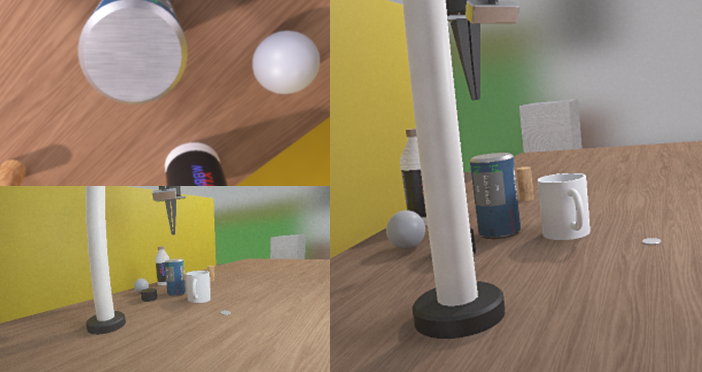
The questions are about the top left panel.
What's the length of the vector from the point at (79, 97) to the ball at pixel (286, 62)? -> About 7.9 inches.
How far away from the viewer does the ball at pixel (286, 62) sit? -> About 10.7 inches.
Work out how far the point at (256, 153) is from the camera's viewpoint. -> About 14.9 inches.
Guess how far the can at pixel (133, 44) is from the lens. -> About 7.4 inches.
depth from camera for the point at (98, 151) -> About 14.3 inches.
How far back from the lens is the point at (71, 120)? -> About 13.6 inches.
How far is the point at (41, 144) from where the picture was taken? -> About 14.0 inches.
